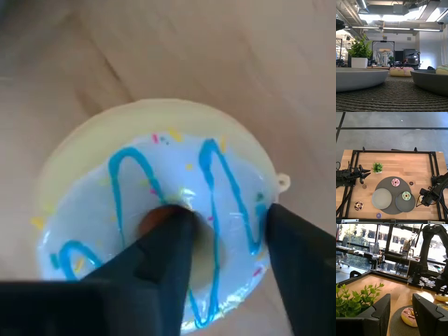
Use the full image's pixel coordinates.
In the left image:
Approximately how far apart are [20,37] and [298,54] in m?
0.096

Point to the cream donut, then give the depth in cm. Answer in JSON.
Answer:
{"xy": [156, 200], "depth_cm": 8.8}

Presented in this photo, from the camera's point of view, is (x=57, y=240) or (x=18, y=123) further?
(x=18, y=123)

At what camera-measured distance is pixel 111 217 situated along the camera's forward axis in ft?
0.294

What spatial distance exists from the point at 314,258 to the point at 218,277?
35 mm

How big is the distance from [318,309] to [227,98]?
7.0 cm

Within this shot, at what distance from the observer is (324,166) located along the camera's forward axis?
4.13 inches

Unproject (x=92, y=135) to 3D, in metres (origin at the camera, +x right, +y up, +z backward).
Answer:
(-0.022, 0.009, -0.093)

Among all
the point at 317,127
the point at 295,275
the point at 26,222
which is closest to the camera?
the point at 295,275

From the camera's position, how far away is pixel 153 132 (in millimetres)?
86

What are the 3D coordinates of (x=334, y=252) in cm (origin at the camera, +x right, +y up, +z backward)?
(3.8, -1.9, -6.5)

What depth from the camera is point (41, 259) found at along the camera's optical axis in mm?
97

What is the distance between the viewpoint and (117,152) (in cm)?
8.6

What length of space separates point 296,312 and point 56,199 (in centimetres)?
7.4

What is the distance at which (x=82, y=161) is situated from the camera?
0.090 m

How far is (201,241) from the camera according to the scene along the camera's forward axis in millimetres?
93

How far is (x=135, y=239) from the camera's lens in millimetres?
92
